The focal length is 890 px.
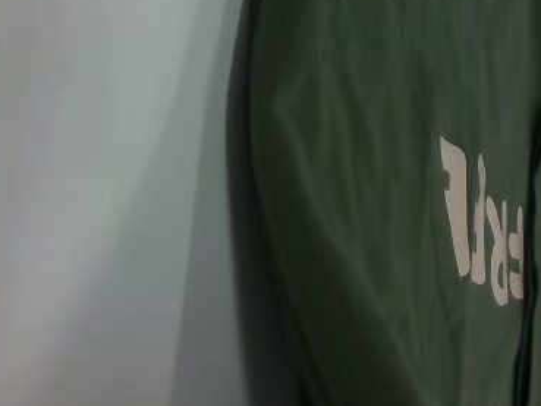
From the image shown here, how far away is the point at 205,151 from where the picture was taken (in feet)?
0.647

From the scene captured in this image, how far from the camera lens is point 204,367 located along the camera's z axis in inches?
7.59

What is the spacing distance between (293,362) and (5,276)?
0.104 m

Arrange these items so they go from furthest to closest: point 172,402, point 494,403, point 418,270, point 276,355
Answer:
point 494,403 → point 418,270 → point 276,355 → point 172,402

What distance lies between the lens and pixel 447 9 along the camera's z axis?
0.357 metres

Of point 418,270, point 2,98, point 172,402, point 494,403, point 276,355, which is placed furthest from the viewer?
point 494,403

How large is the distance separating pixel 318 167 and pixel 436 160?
0.362 ft

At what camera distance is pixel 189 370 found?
0.617ft

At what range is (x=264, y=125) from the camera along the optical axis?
20.8cm

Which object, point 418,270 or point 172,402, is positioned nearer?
point 172,402

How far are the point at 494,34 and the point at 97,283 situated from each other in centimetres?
30.7

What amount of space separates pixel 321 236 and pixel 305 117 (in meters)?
0.031

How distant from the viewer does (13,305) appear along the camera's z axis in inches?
5.66

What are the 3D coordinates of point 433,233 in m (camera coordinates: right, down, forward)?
(0.058, 0.011, 0.324)

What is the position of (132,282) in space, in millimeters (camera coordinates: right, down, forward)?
(-26, 15, 172)

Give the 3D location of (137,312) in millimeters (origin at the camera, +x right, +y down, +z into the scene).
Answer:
(-26, 21, 173)

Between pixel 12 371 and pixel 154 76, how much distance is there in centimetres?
6.7

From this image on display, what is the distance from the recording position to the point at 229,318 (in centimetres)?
20.3

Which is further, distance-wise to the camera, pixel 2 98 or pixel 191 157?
pixel 191 157

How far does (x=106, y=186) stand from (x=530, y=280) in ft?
1.103

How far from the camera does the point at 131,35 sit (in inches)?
6.88

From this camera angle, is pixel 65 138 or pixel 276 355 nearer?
pixel 65 138

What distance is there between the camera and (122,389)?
0.551 ft
